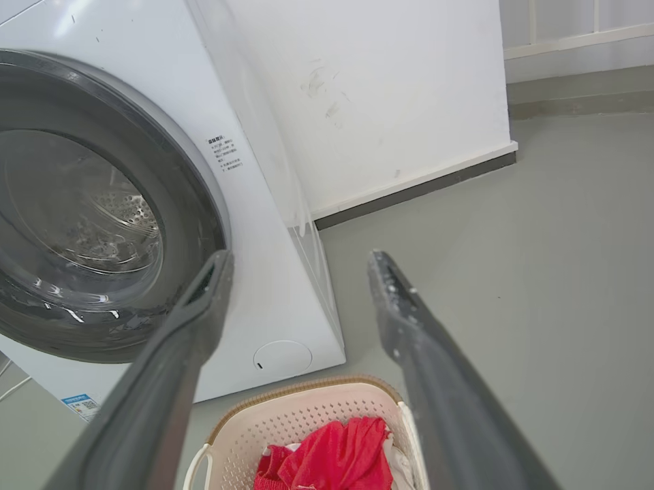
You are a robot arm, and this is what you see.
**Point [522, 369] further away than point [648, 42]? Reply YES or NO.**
NO

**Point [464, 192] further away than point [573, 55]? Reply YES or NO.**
NO

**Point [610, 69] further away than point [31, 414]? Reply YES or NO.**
YES

